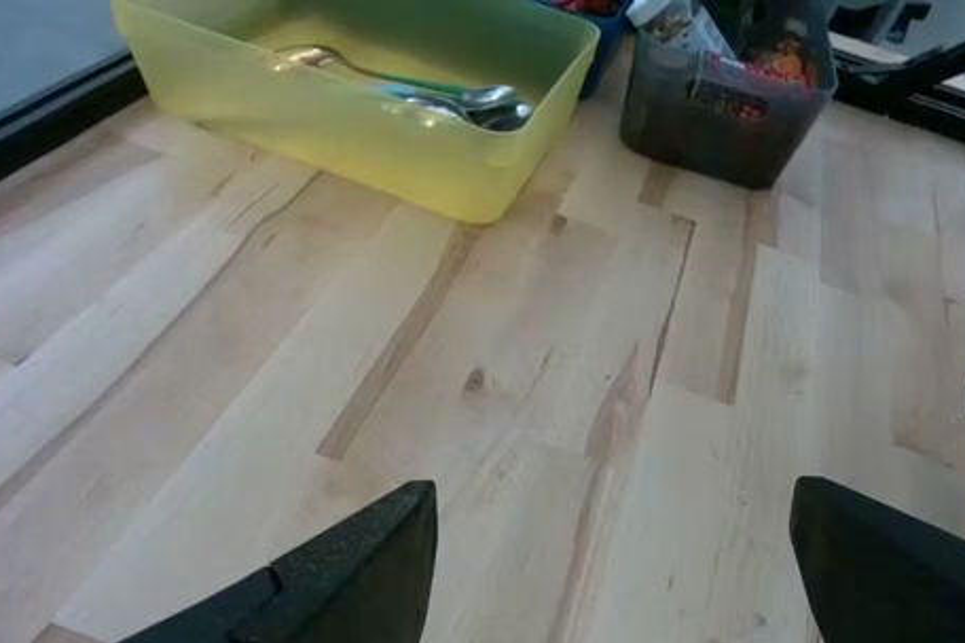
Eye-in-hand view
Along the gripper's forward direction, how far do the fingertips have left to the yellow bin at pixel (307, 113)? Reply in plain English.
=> The approach depth from the fingertips to the yellow bin at pixel (307, 113) is about 12.6 inches.
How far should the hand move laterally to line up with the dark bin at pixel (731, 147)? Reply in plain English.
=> The left/right gap between the gripper fingers and the dark bin at pixel (731, 147) measures 4.4 inches to the right.
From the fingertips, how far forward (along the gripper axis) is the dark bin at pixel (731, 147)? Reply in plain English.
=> The approach-axis offset between the TCP and the dark bin at pixel (731, 147) is 16.3 inches.
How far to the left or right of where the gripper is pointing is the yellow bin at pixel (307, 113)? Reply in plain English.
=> In the left-right direction, the yellow bin at pixel (307, 113) is displaced from the claw by 6.0 inches to the left.
